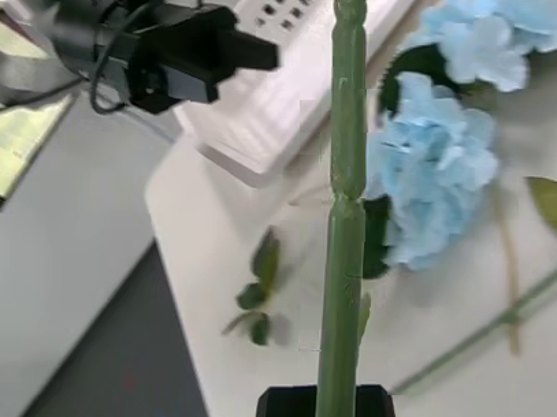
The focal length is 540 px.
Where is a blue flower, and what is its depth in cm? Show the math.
Pixel: (434, 164)
Endpoints: (389, 248), (458, 101)
Span in the image = √((458 - 389)² + (248 - 101)²) = 162 px
Physical span ≈ 13.6 cm
Depth = focal length × physical span / span in the image = 540 × 13.6 / 162 = 45.3 cm
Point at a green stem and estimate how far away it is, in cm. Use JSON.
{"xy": [513, 313], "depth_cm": 37.7}
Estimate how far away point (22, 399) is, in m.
2.707
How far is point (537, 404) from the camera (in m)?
0.336
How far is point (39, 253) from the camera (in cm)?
246.5
